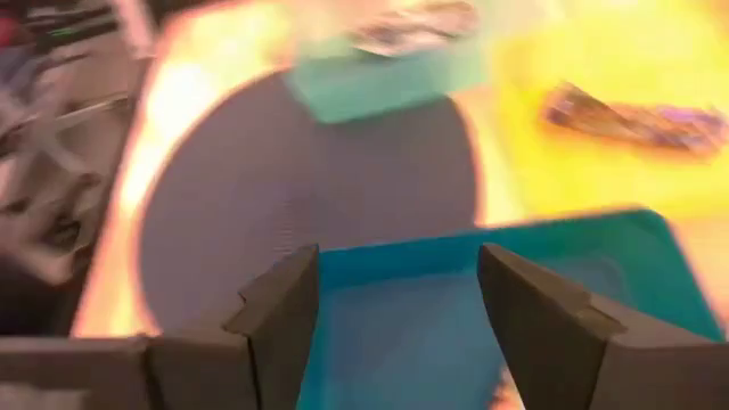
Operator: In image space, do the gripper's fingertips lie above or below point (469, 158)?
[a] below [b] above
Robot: [a]
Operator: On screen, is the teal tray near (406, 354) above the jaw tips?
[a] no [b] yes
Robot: [a]
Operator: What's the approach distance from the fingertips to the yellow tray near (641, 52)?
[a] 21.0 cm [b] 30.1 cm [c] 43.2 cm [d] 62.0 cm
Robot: [b]
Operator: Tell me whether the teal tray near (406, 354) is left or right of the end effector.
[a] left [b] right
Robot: [b]
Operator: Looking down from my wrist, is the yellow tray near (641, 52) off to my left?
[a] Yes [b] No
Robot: [b]
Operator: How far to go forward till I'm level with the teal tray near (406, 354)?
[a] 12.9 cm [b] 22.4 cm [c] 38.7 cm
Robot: [a]
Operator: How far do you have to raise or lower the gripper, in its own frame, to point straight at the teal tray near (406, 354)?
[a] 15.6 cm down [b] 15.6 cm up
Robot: [a]
